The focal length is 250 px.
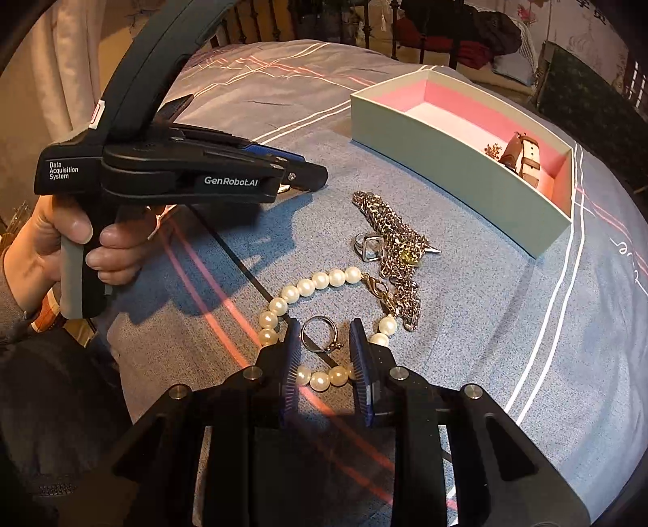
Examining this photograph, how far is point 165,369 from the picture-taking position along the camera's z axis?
0.114 m

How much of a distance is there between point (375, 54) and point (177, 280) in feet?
2.006

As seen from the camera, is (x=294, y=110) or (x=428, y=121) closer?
(x=428, y=121)

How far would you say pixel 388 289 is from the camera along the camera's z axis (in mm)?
138

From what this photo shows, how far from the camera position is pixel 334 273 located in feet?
0.458

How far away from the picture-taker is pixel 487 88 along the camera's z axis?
0.865 meters

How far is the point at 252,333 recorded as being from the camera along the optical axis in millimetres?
126

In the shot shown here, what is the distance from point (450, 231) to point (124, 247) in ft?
0.688

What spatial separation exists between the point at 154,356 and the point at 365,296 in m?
0.134

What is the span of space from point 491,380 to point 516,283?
0.229 feet

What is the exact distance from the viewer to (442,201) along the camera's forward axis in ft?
0.563

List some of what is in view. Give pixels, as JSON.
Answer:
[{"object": "pearl bracelet", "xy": [311, 284]}, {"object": "square-faced ring", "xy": [368, 246]}, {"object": "small silver ring", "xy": [319, 335]}, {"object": "silver chain", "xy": [393, 236]}]

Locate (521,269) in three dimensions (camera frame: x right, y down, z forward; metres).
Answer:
(0.142, 0.006, 0.137)

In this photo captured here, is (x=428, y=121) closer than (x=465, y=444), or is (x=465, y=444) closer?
(x=465, y=444)

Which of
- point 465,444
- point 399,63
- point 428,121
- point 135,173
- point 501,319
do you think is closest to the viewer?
point 465,444

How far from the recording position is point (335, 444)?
3.67 inches

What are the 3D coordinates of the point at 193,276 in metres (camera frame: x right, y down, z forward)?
(-0.084, 0.010, 0.146)

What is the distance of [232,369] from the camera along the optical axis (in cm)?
11.5
